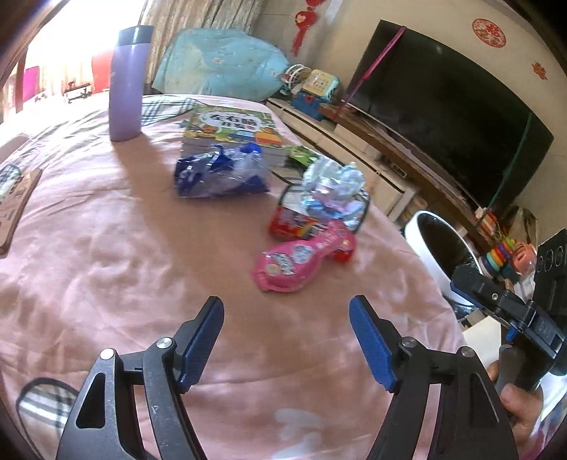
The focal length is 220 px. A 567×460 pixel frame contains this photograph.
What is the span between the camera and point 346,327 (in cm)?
18.8

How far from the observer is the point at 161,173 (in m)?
0.24

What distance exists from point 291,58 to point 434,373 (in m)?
2.00

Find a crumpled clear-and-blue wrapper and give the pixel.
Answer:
[333,189]

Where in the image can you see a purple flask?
[128,83]

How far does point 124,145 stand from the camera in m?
0.26

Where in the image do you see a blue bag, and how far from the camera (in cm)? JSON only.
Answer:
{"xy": [220, 173], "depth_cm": 21.8}

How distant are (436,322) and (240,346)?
237 mm

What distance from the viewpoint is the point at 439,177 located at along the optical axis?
92.6cm

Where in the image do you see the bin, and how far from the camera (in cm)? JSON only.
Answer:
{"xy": [422, 241], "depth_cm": 28.0}

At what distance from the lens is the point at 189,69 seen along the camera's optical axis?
3.662 ft

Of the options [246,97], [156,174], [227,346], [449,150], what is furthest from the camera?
[246,97]

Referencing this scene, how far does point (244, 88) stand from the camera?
4.020 feet

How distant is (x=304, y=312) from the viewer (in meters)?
0.19

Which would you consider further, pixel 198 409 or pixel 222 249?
pixel 222 249

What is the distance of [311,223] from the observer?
0.22 m

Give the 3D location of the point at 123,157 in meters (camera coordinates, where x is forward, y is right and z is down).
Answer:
(0.238, -0.239, -0.125)

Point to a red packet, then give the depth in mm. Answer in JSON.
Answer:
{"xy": [294, 225], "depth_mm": 221}

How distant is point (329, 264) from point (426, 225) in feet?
0.95

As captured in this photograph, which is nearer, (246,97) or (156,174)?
(156,174)

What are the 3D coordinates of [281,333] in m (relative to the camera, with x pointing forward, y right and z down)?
(0.168, -0.004, 0.073)

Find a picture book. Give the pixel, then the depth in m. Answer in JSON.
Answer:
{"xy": [230, 127], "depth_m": 0.326}

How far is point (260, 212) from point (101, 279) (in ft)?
0.61
